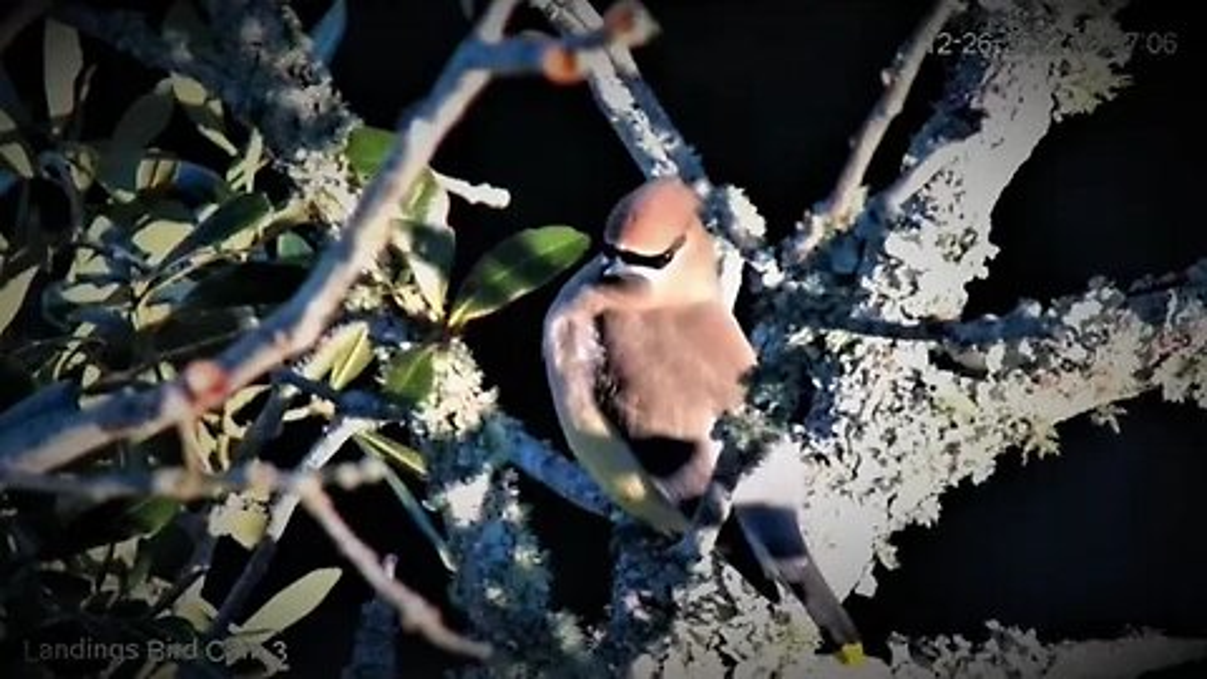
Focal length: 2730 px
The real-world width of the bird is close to 6.2 centimeters.
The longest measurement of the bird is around 15.0 centimeters.
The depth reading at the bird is 82.3 centimeters.
